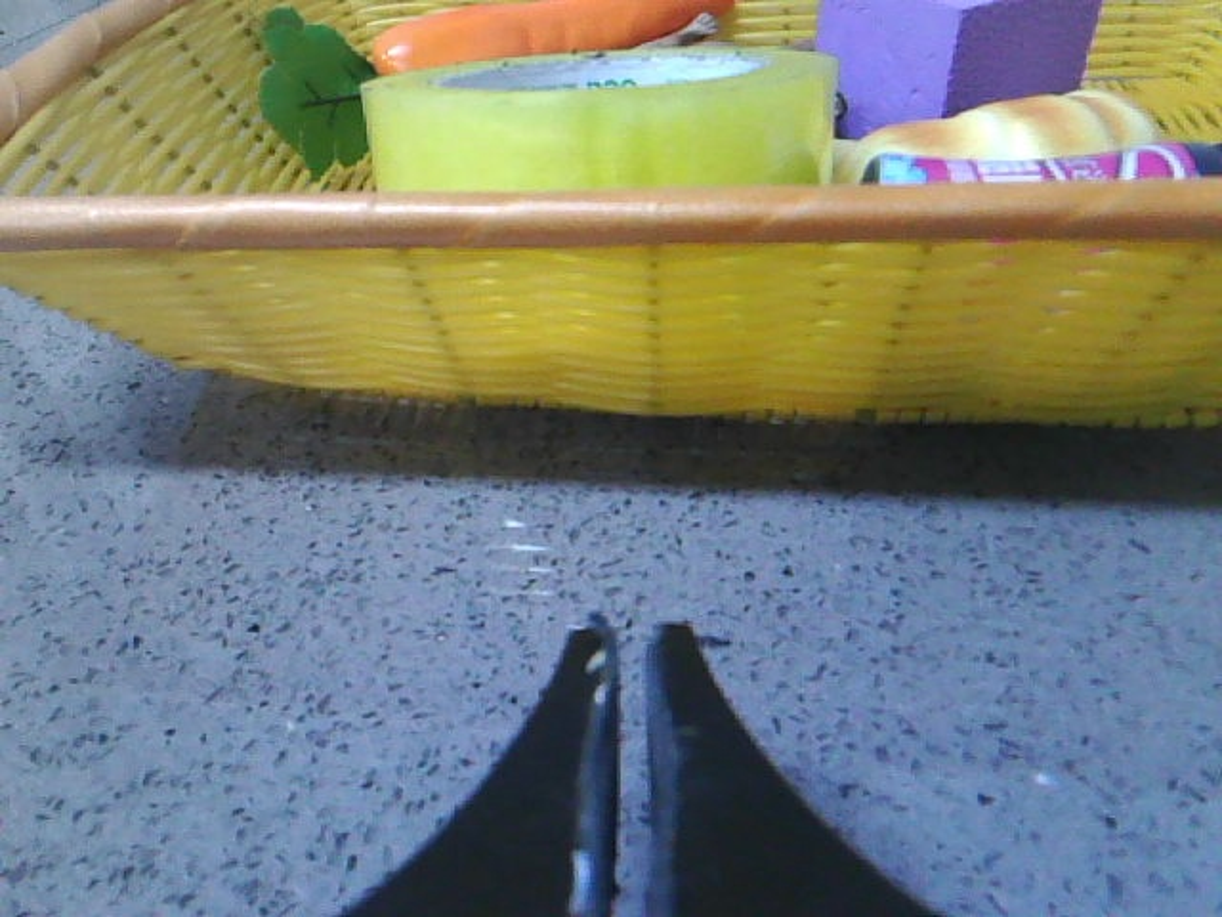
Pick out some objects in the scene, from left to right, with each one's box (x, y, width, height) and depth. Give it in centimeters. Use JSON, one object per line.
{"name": "yellow basket", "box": [0, 0, 1222, 426], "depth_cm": 16.6}
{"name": "yellow tape roll", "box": [363, 46, 473, 145], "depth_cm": 18.7}
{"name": "purple block", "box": [815, 0, 287, 139], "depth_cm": 28.7}
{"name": "toy bread", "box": [834, 90, 329, 93], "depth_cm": 24.0}

